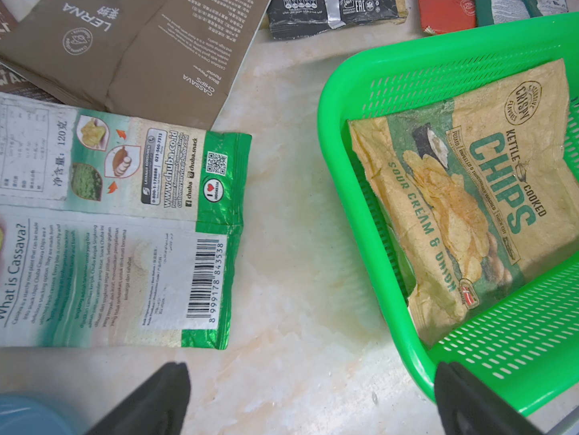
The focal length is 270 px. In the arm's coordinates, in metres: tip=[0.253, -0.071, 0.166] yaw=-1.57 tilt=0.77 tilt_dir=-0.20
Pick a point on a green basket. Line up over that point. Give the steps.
Green basket: at (573, 319)
Going straight down, the gripper lands at: (270, 324)
Offset right in the image ≈ 0.247 m
Offset up in the image ≈ 0.005 m
Image right, in the arm's axes = (cos(yaw), sin(yaw)) = (cos(-1.57), sin(-1.57)) = (0.001, -1.000)
Image up, in the arm's axes = (-sin(yaw), cos(yaw)) = (1.000, 0.001)
Move = offset right × image right + offset up × image up = 0.247 × (0.001, -1.000) + 0.005 × (1.000, 0.001) = (0.005, -0.247) m
Target = tip + move = (0.253, -0.071) + (0.005, -0.247) = (0.258, -0.318) m
Length of the move = √(0.005² + (-0.247)²) = 0.247 m
Lined up before moving (within 0.02 m)? 0.247 ≥ 0.02, so no
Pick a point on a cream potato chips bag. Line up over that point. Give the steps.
Cream potato chips bag: at (488, 207)
Going straight down, the gripper lands at: (270, 324)
Offset right in the image ≈ 0.222 m
Offset up in the image ≈ 0.106 m
Image right, in the arm's axes = (cos(yaw), sin(yaw)) = (cos(-1.57), sin(-1.57)) = (0.001, -1.000)
Image up, in the arm's axes = (-sin(yaw), cos(yaw)) = (1.000, 0.001)
Move = offset right × image right + offset up × image up = 0.222 × (0.001, -1.000) + 0.106 × (1.000, 0.001) = (0.106, -0.222) m
Target = tip + move = (0.253, -0.071) + (0.106, -0.222) = (0.359, -0.293) m
Length of the move = √(0.106² + (-0.222)²) = 0.246 m
Lined up before moving (within 0.02 m)? 0.246 ≥ 0.02, so no
